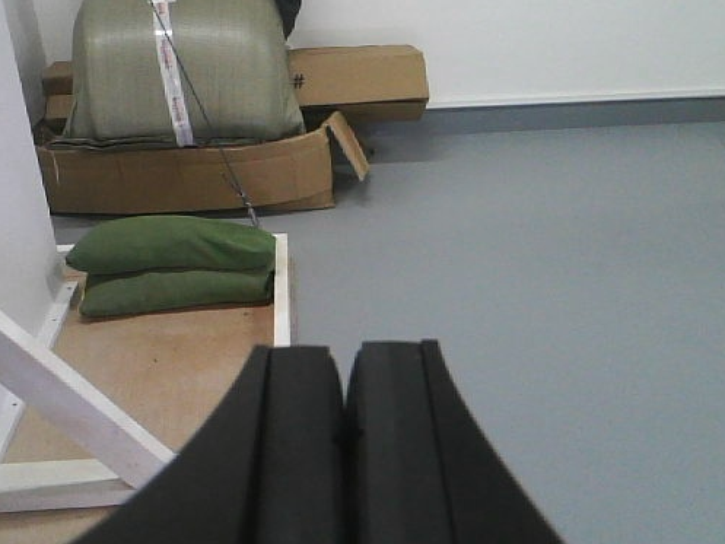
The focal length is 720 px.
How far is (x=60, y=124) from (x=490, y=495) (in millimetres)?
2281

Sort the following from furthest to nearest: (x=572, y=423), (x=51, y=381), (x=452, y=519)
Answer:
1. (x=572, y=423)
2. (x=51, y=381)
3. (x=452, y=519)

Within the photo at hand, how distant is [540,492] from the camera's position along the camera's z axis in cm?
128.8

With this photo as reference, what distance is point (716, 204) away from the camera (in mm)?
2191

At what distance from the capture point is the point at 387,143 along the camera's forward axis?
2.618 m

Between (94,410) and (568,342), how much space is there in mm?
1009

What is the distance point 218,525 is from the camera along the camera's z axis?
0.080m

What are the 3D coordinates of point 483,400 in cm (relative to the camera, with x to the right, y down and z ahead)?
(24.2, 25.5, 148.1)

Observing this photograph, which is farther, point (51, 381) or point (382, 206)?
point (382, 206)

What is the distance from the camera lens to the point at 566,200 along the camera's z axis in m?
2.224

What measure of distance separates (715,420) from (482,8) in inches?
62.41

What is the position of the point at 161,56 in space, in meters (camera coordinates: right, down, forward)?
(-0.541, -0.581, 1.893)

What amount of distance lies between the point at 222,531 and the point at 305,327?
161.5 centimetres

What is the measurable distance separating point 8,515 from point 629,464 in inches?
42.09

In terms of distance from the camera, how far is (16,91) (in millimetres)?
1495

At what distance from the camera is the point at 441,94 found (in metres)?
2.615

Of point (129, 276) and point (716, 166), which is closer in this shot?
point (129, 276)

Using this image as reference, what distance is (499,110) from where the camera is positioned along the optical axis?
8.719ft

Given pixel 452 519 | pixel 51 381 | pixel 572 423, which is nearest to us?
pixel 452 519

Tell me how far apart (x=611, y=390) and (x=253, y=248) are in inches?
32.51

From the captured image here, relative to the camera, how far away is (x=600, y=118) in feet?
8.917

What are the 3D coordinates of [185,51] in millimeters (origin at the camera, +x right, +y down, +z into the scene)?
(-477, -597, 1905)
